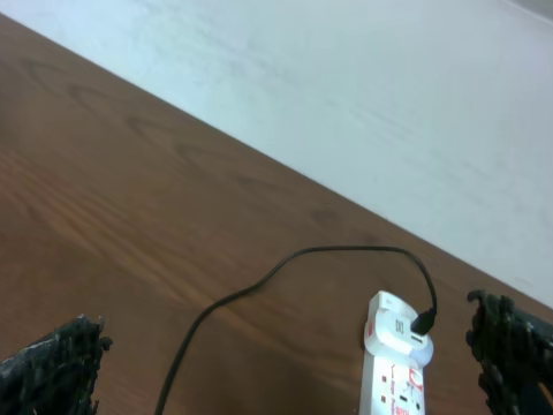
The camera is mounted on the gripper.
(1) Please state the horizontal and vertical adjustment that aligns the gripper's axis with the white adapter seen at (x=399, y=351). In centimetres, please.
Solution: 13.1 centimetres right, 22.7 centimetres down
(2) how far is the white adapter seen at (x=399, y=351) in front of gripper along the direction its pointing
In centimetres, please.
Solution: 21.9 centimetres
